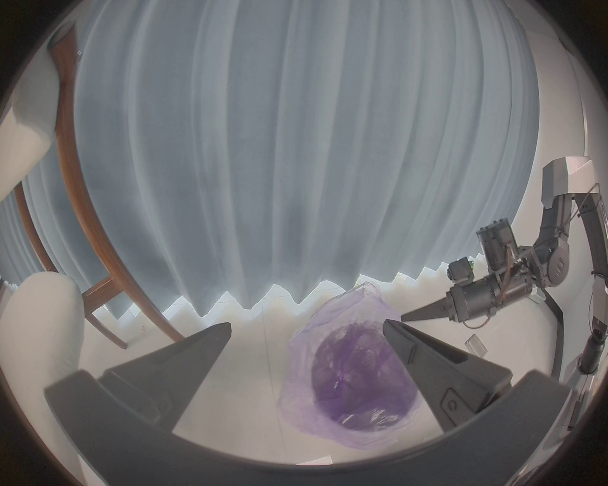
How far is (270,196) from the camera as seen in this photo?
421 mm

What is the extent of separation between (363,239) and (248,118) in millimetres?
460

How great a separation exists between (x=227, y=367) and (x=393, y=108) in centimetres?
85.1

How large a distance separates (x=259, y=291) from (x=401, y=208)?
1.903 feet

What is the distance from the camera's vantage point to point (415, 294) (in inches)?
26.42

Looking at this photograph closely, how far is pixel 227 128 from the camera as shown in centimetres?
23.8

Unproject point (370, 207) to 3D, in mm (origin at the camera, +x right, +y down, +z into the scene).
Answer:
(201, -107, 462)

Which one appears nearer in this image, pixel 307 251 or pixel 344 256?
pixel 307 251

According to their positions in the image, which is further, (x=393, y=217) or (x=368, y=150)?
(x=393, y=217)

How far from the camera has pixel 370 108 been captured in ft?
1.084

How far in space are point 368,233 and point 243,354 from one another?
55.0cm

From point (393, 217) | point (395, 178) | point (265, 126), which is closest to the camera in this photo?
point (265, 126)

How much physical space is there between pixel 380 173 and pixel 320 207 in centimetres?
20.8

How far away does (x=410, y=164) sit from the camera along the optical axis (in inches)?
17.36

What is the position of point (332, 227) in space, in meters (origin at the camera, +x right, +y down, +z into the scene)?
(0.093, -0.050, 0.526)

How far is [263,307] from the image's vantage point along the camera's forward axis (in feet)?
1.922

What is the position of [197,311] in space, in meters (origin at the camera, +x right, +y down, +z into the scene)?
(-0.349, 0.225, 0.457)

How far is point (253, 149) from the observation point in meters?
0.309

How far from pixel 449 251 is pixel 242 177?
1073 millimetres

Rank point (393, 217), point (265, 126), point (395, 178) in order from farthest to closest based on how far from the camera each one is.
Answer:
point (393, 217)
point (395, 178)
point (265, 126)

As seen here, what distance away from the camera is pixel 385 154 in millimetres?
376

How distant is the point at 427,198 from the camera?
0.478 metres
